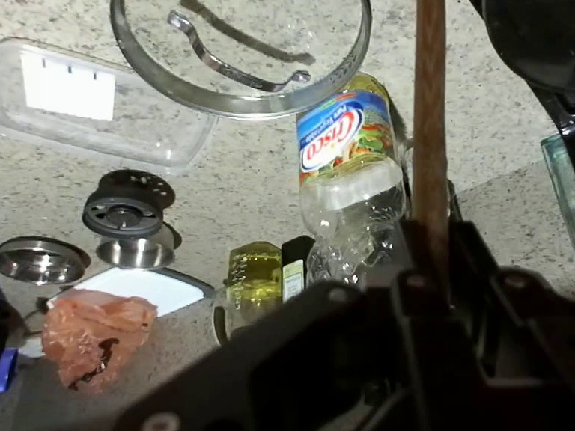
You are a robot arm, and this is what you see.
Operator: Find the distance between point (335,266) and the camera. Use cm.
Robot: 48.4 centimeters
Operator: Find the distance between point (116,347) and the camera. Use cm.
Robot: 100.6 centimeters
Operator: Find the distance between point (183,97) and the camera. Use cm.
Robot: 57.2 centimeters
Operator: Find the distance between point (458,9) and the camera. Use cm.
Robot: 49.1 centimeters
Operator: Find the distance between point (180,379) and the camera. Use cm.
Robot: 9.7 centimeters
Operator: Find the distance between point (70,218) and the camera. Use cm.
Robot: 82.2 centimeters
